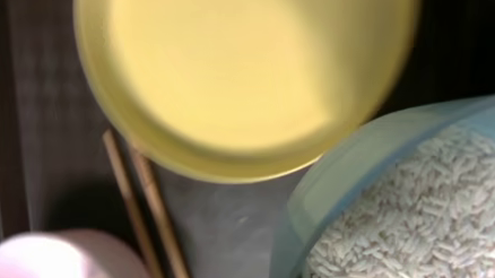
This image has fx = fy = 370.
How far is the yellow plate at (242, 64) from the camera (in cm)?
21.9
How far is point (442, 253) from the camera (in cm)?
13.6
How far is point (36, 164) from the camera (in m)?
0.262
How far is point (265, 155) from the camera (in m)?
0.216
